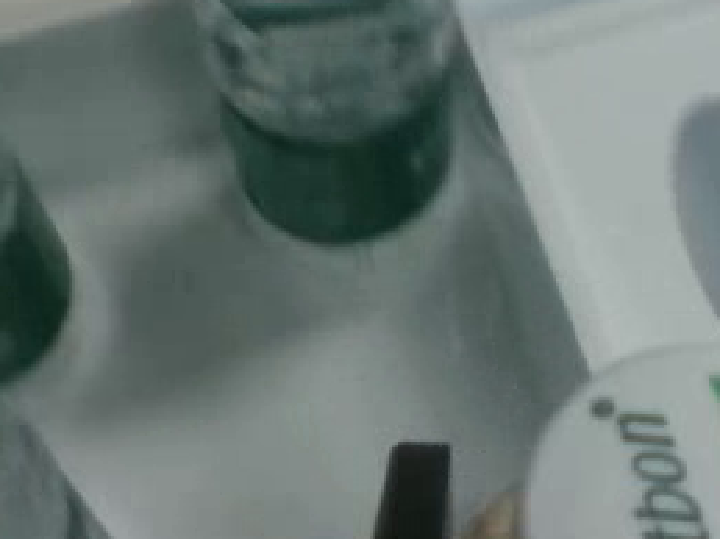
camera depth of the spot at <129, 201> - 50 cm
depth at the spot at <265, 220> - 46 cm
distance from camera to the spot at <304, 31> - 37 cm
depth of the spot at <12, 48> - 44 cm
estimated depth of the spot at <529, 359> - 47 cm
the spot at <34, 295> z distance from camera - 43 cm
camera depth of the spot at <462, 245> - 49 cm
the spot at <529, 359> / the spot at <129, 201> distance - 13 cm
